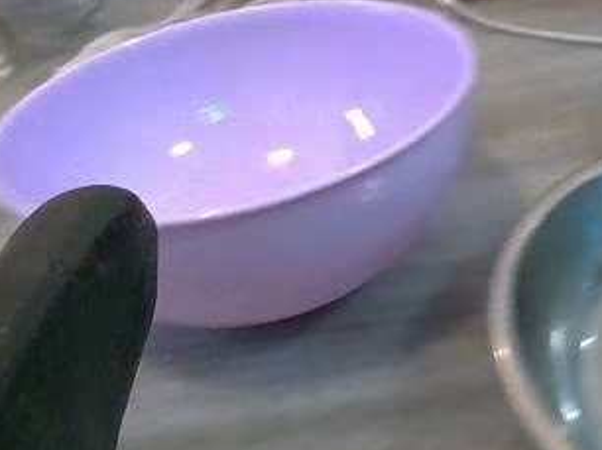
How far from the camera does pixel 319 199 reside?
0.186 m

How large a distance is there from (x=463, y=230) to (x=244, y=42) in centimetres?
10.8

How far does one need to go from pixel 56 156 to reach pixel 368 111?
0.102 meters

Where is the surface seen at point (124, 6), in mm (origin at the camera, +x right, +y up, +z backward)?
(-97, 121, -450)

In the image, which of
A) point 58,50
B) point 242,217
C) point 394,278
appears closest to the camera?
point 242,217

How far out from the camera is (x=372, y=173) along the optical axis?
0.188 meters

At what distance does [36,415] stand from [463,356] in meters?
0.163

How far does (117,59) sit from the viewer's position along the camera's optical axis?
0.289 m

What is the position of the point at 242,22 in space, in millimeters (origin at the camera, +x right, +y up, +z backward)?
(-21, 75, -298)

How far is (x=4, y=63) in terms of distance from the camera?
48.9 centimetres

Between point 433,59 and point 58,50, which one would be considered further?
point 58,50

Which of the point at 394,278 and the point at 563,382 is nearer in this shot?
the point at 563,382

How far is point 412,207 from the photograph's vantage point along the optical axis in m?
0.212

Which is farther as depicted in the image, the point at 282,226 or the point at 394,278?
the point at 394,278

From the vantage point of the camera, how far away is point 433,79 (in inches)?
9.57

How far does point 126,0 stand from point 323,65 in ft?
0.663

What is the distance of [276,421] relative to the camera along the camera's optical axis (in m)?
0.215

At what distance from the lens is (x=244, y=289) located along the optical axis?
8.14 inches

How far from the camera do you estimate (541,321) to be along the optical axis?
0.194 meters

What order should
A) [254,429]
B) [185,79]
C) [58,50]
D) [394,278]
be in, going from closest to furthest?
1. [254,429]
2. [394,278]
3. [185,79]
4. [58,50]

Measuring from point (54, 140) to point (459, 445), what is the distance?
0.516 feet

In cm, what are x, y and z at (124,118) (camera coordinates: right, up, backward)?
(-6.1, 3.7, -28.5)

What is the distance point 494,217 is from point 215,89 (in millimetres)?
112
